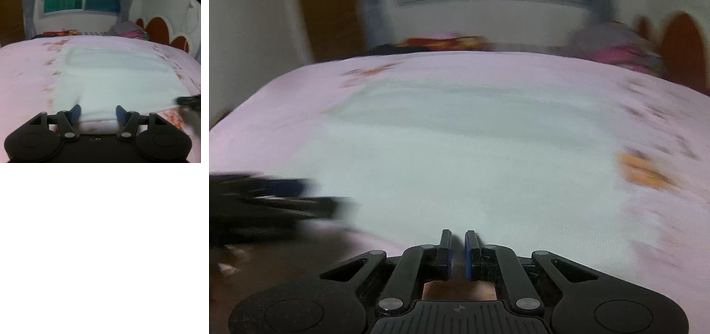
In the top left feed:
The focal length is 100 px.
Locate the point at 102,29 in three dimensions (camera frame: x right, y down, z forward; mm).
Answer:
(50, -1039, 1722)

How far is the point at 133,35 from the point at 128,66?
1.260m

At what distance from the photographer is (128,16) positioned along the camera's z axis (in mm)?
1587

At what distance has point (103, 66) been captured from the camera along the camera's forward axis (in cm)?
25.3

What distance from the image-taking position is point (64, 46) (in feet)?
1.112

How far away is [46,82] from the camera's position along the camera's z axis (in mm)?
189

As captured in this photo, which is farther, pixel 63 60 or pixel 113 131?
pixel 63 60

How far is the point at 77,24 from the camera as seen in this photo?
154.3 cm

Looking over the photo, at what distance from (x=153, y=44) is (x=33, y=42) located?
72.7cm

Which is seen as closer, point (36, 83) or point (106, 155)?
point (106, 155)

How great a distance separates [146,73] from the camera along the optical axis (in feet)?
0.832

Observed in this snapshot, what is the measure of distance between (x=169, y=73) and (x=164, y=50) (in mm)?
354

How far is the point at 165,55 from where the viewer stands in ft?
1.489

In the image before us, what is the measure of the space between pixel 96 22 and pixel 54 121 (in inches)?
76.32

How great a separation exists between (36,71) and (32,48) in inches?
7.79

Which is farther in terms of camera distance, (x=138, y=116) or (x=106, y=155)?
(x=138, y=116)

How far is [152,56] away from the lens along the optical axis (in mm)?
371

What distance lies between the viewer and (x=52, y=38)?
0.413m

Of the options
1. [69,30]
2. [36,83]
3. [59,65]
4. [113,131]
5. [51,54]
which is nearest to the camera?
[113,131]

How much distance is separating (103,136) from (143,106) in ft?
0.444

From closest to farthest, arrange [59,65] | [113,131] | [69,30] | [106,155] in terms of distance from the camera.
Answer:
[106,155]
[113,131]
[59,65]
[69,30]

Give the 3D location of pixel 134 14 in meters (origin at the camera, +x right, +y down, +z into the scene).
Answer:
(0.730, -1.436, 1.565)

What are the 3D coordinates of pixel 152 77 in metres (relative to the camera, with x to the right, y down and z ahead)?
(0.147, -0.013, 0.245)
